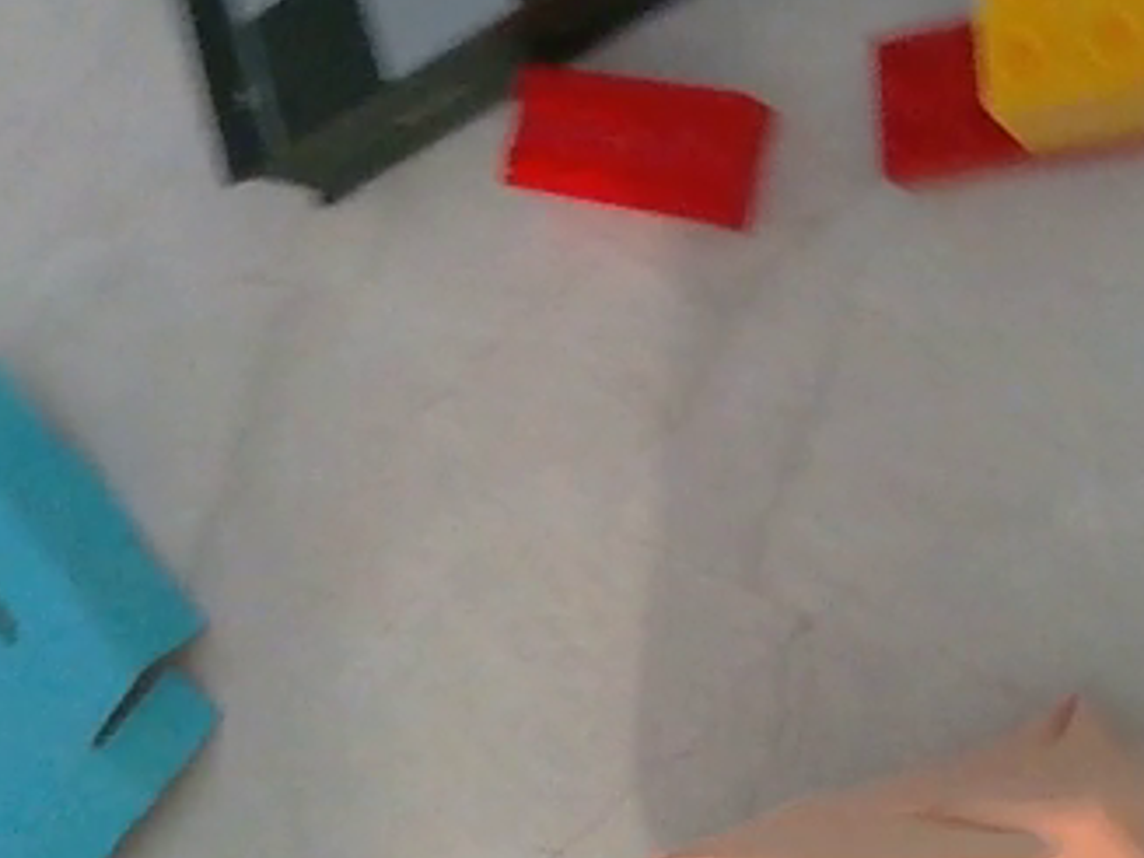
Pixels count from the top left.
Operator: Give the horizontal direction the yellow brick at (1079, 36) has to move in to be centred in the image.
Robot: left
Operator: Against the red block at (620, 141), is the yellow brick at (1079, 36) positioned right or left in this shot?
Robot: right
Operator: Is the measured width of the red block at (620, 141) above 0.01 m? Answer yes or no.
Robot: yes
